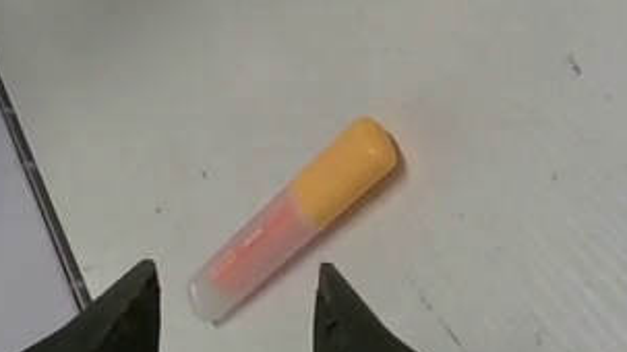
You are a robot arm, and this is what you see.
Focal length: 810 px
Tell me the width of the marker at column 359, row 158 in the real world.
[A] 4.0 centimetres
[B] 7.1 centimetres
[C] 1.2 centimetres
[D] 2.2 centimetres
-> D
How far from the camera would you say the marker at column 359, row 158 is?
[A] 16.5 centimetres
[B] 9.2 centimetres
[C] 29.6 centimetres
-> C
